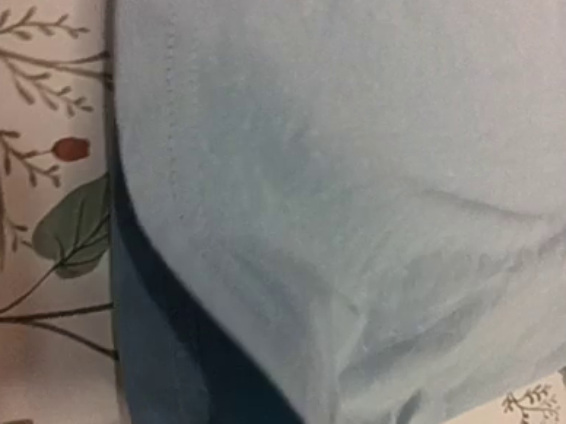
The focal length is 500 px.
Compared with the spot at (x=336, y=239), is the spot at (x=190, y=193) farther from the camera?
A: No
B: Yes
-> A
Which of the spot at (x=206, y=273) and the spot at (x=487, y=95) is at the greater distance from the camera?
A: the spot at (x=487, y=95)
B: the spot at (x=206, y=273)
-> A
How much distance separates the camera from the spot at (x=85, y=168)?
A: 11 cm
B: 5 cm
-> A
